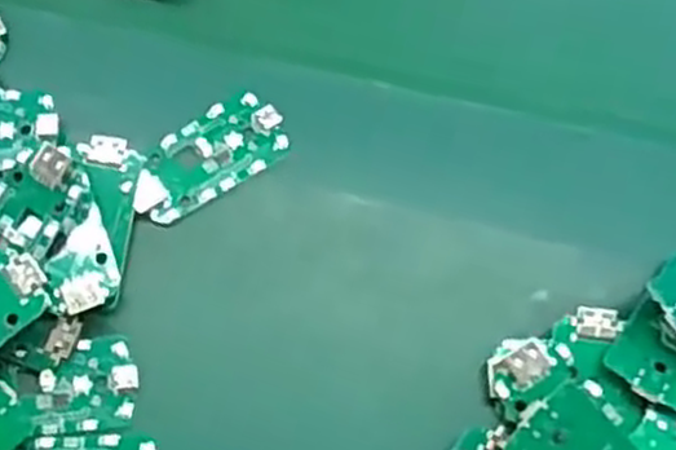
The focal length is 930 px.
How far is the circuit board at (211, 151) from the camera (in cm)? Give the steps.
Endpoints: (134, 204), (282, 116)
Physical size ≈ 6.5 cm
Size in the image = √((282 - 134)² + (204 - 116)²) = 172 px
Distance = focal length · physical size / size in the image = 930 · 6.5 / 172 = 35.1 cm
